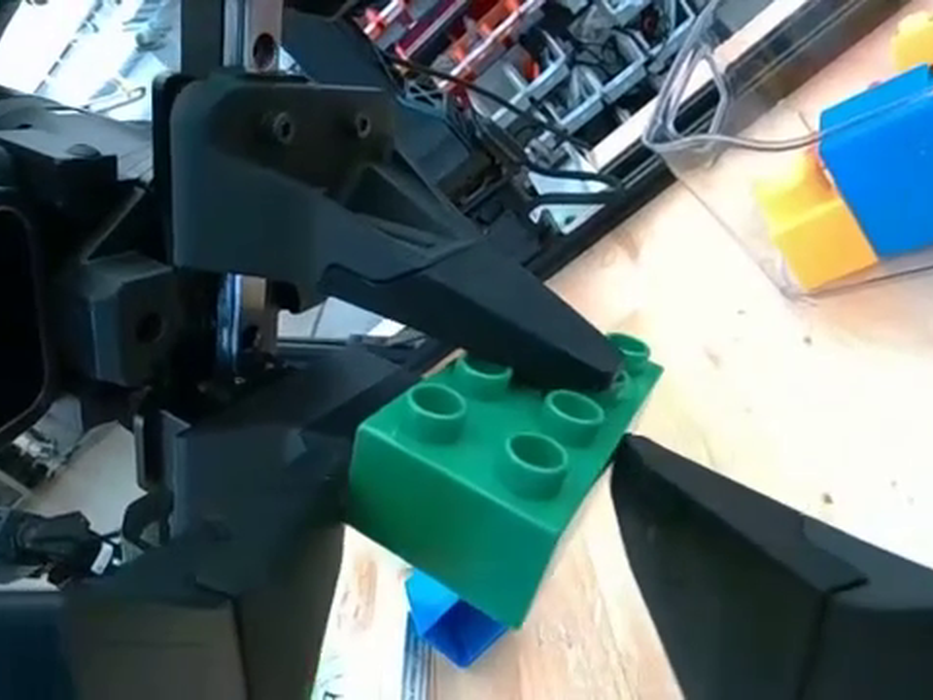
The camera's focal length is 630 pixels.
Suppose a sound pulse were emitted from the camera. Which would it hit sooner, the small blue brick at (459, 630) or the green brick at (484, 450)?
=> the green brick
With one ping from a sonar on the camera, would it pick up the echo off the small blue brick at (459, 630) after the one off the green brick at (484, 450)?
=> yes
